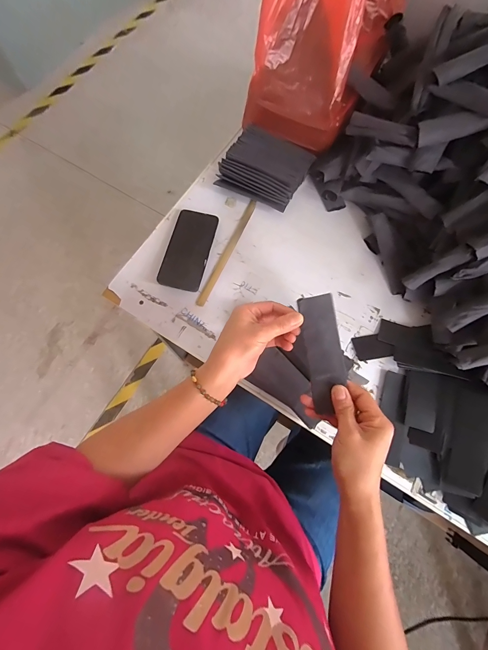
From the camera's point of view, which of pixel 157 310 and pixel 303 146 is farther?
pixel 303 146

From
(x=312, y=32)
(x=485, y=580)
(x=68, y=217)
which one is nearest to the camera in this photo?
(x=312, y=32)

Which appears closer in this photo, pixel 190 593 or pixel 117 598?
pixel 117 598

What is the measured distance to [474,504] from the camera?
1.508 feet

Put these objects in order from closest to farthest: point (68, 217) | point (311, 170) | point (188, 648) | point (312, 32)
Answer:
point (188, 648) < point (312, 32) < point (311, 170) < point (68, 217)

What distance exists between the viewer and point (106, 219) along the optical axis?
4.975 ft

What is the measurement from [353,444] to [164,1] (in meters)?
2.73

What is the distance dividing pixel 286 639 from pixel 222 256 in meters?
0.52

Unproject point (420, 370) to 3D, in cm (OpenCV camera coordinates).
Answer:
(30.5, 7.8, 52.4)

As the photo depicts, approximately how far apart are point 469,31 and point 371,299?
0.43 metres

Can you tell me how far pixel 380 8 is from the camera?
1.815ft

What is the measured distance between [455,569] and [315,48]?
1632 mm

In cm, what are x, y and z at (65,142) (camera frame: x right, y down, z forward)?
(-107.6, -110.0, 183.5)

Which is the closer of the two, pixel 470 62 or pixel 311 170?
pixel 470 62

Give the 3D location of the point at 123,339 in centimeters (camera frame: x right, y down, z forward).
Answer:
(-52.9, 6.3, 133.4)

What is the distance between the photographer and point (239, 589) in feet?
0.80

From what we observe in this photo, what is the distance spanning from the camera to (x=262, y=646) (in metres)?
0.22

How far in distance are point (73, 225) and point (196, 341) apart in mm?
1332

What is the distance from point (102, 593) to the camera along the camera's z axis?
0.20 metres

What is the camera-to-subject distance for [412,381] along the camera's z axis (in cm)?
52.0

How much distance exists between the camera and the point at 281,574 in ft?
0.97

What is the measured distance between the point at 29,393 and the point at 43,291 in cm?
47.6

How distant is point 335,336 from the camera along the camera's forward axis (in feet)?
1.25
